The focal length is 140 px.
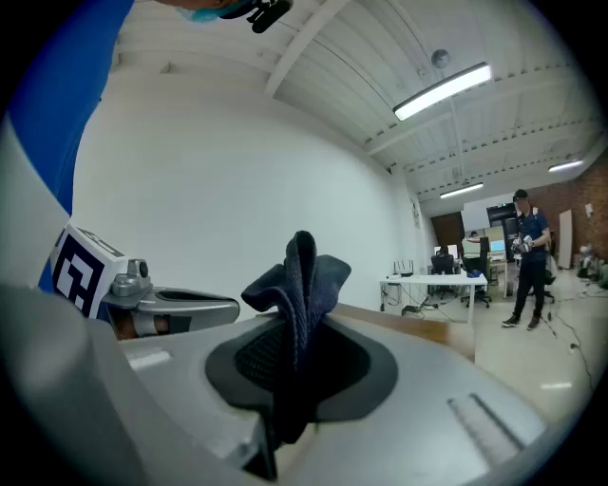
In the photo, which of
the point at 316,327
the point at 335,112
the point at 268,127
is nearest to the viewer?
the point at 316,327

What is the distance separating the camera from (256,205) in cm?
72.9

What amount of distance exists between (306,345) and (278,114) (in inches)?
50.65

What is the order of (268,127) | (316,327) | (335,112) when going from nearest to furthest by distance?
(316,327) < (268,127) < (335,112)

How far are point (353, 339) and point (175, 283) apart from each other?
2.009 feet

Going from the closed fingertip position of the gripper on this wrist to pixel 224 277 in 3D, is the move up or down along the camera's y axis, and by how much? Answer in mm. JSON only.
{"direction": "down", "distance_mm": 108}

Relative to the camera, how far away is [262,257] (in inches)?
29.57

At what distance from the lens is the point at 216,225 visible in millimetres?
556

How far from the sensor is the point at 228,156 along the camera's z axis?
0.58m

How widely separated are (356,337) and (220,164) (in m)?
0.75

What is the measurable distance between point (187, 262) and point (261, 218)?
41.8cm

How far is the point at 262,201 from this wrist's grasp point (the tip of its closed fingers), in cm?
74.1

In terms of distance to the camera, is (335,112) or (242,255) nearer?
(242,255)

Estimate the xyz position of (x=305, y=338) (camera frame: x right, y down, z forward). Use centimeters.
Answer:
(0.0, 6.5, 8.6)

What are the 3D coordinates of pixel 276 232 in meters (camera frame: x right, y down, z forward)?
(-0.165, -0.057, 0.832)

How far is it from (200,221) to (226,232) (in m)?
0.12

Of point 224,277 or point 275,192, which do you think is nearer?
point 224,277

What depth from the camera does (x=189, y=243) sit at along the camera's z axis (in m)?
0.46

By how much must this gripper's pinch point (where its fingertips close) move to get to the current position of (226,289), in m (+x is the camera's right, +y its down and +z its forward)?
(-0.348, 0.161, 0.480)

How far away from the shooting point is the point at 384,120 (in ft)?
5.05

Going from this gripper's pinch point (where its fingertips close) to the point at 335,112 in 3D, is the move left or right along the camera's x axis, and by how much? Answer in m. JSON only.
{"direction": "right", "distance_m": 0.423}

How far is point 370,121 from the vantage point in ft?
5.35

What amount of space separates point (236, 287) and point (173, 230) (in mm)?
367

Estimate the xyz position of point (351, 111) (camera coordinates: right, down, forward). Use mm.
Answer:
(617, -1752, 1485)

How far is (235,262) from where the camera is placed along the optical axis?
2.070 feet

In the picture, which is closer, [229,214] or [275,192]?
[229,214]

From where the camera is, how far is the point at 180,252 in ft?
1.41
